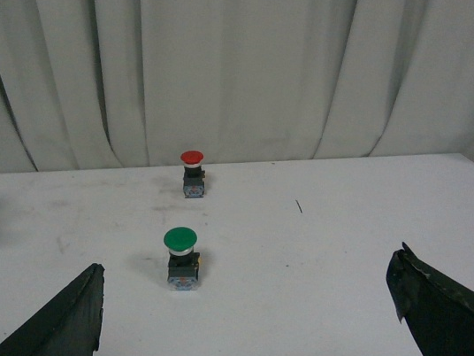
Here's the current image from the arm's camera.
- the green-capped button seen at column 180, row 238 left/right of gripper: left
- camera-to-green-capped button seen at column 180, row 238 distance (meters): 0.401
